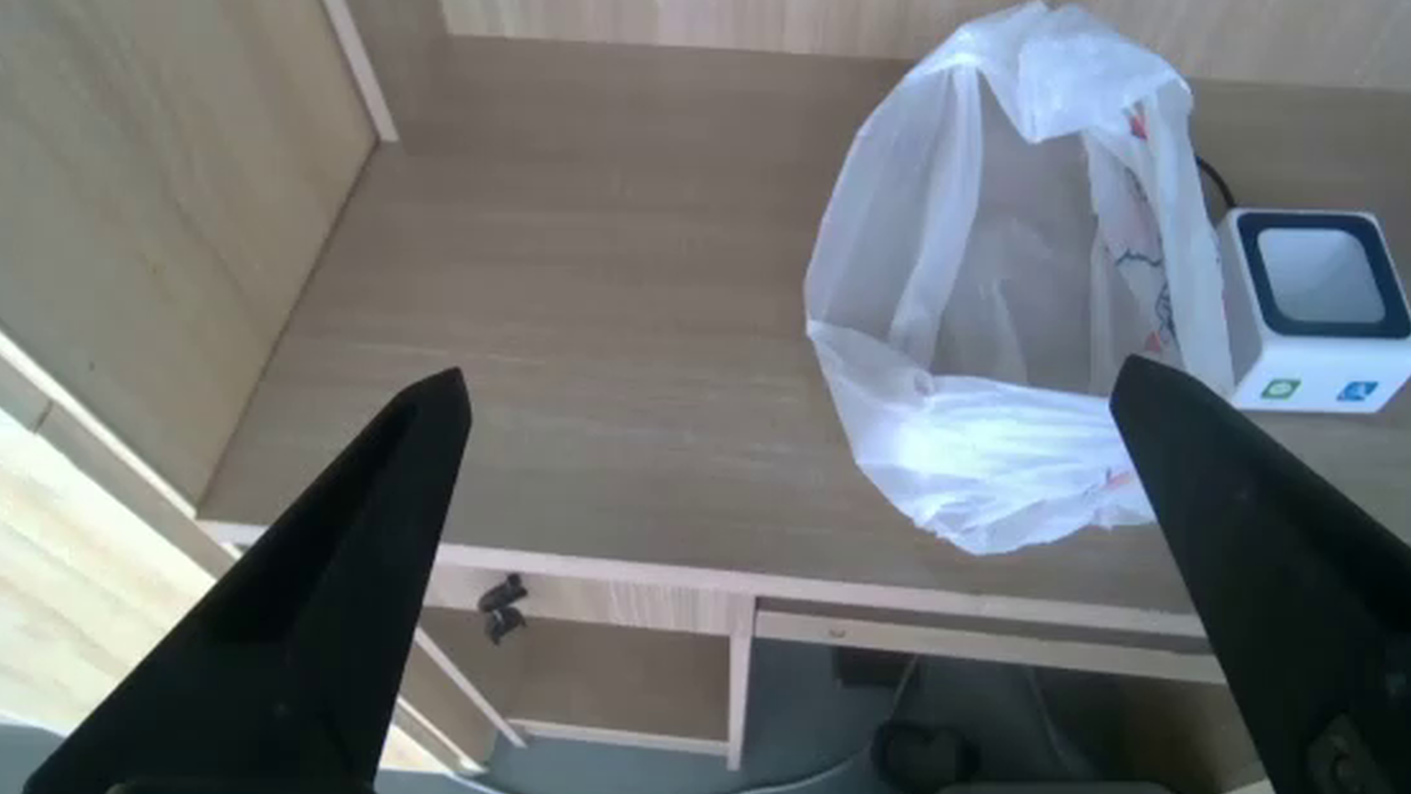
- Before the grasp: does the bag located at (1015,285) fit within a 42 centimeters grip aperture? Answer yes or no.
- Yes.
